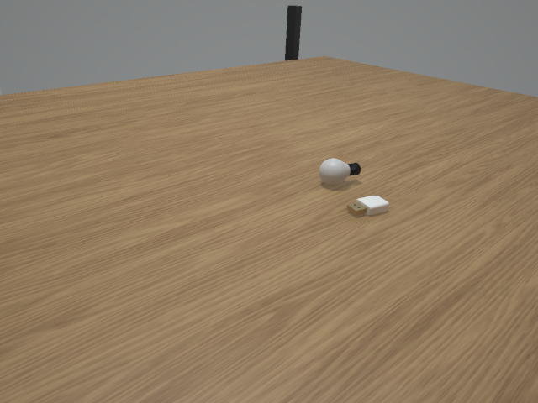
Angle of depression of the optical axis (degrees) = 27°
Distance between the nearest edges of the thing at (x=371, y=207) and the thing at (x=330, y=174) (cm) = 3.5 centimeters
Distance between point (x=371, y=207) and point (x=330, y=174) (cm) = 5.8 centimeters
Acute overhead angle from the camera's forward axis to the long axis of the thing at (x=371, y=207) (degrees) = 60°
